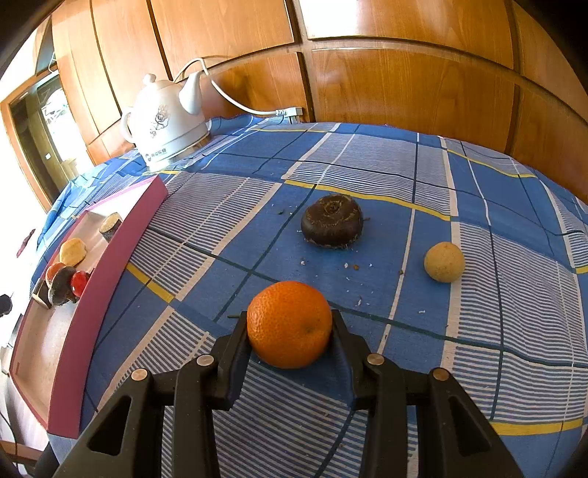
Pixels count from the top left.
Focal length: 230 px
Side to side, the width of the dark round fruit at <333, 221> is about 1.7 in.
